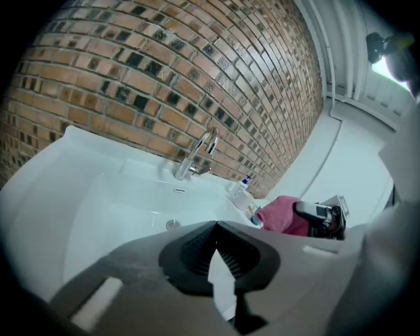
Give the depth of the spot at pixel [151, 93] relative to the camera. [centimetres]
Approximately 26.3 centimetres
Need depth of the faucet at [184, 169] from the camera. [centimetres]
Approximately 41.1 centimetres
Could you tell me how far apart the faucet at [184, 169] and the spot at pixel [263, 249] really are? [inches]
Approximately 15.6 inches
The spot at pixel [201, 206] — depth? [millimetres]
Approximately 421 millimetres
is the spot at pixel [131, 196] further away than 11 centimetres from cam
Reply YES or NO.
YES
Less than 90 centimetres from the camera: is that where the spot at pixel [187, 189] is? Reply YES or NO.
YES
